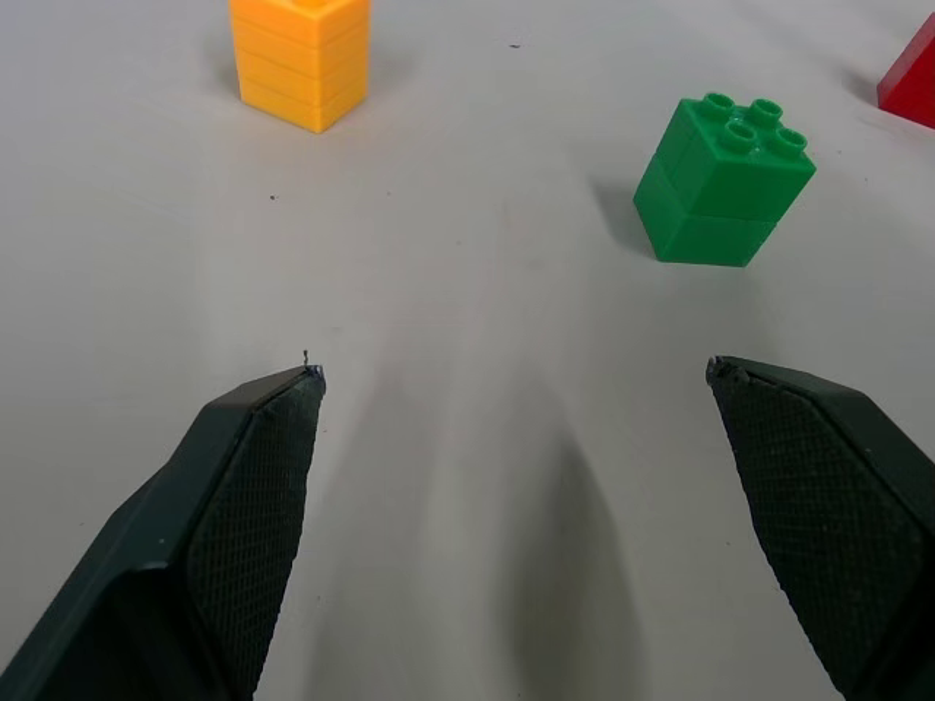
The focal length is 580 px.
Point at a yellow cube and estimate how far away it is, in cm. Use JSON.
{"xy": [300, 47], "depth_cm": 16.1}
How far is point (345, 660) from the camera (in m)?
0.095
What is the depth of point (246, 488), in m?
0.068
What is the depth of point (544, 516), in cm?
11.7
